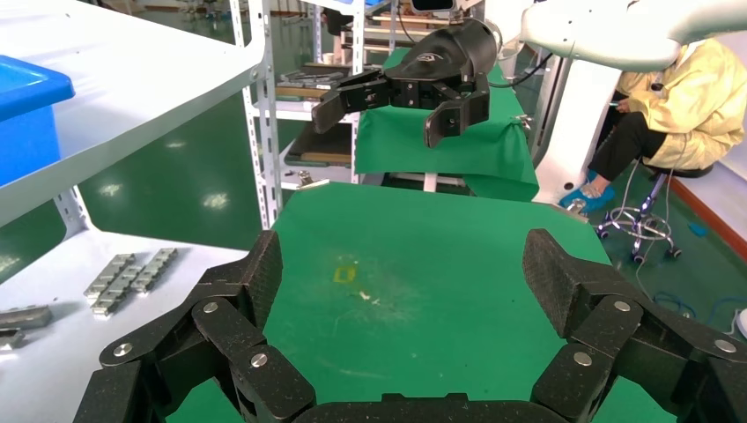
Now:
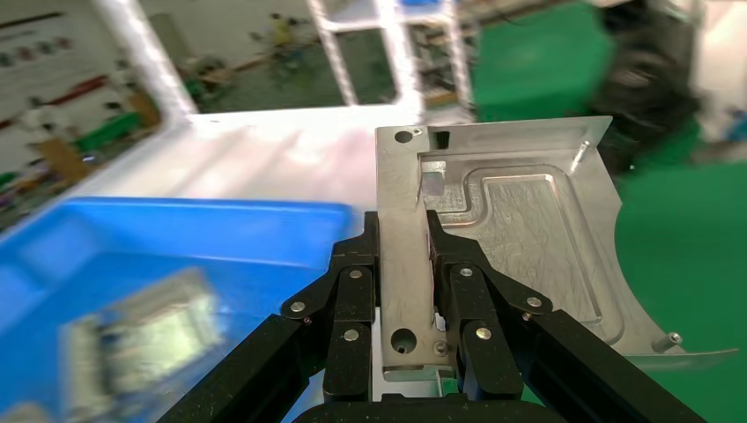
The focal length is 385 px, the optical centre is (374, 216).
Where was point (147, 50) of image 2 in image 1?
out of view
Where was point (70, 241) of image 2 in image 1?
out of view
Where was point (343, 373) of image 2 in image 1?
on the gripper
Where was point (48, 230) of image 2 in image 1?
out of view
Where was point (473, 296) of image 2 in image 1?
on the gripper
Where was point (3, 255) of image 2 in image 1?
out of view
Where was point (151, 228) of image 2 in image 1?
out of view
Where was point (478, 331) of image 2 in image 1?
on the gripper
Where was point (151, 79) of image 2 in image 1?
out of view
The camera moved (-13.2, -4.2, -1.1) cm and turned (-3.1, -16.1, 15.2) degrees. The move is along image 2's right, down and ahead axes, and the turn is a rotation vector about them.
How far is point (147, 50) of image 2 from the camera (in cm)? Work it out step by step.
In image 1: out of view, so can't triangulate
Depth by eye ≈ 78.3 cm
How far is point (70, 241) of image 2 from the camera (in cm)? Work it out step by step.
In image 1: out of view, so can't triangulate
Depth by eye ≈ 49.6 cm
